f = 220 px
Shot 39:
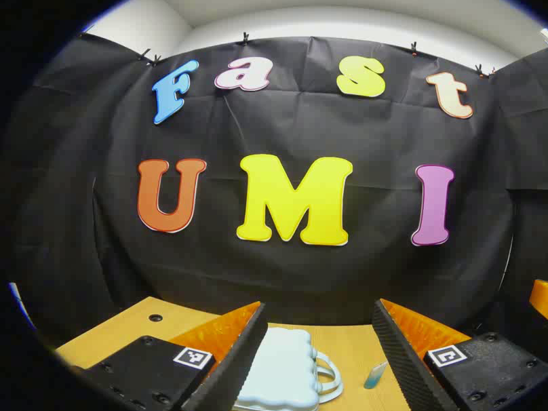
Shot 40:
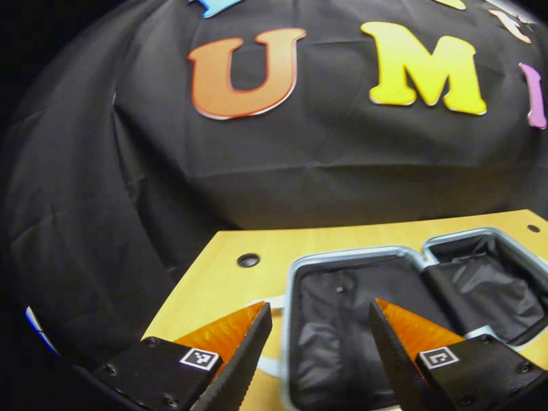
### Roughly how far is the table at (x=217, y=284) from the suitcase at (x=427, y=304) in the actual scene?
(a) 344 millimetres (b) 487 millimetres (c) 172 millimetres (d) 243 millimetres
a

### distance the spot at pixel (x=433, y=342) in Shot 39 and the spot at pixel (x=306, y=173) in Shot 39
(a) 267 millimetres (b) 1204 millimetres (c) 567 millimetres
c

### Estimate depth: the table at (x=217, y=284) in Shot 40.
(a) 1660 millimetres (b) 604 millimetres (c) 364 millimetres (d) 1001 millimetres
c

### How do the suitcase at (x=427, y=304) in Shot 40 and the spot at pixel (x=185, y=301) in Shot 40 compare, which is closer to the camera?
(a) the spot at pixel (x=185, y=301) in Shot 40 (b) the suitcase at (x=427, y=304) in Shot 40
b

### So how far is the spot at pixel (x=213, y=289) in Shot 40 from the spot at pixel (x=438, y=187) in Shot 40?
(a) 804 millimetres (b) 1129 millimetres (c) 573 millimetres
c

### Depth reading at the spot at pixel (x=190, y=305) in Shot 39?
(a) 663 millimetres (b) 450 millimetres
a

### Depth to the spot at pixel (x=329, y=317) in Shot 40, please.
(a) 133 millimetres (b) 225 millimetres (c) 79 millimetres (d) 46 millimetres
b

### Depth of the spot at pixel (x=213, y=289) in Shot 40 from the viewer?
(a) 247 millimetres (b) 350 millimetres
b

